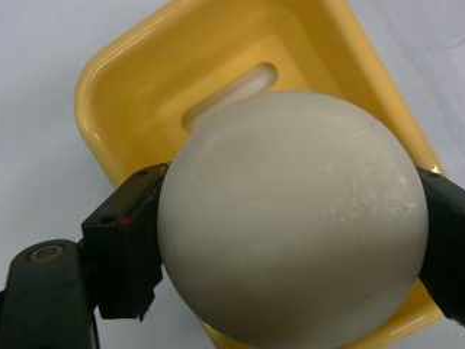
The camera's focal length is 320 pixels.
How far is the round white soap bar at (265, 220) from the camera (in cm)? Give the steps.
True size ≈ 6.1 cm
Edge pixels: (159, 220), (426, 220)
Apparent size = 426 − 159 = 267 px
Distance from the camera = focal length × true size / apparent size = 320 × 6.1 / 267 = 7.3 cm
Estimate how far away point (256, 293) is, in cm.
6.9
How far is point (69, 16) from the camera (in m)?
0.137
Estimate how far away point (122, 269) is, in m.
0.067
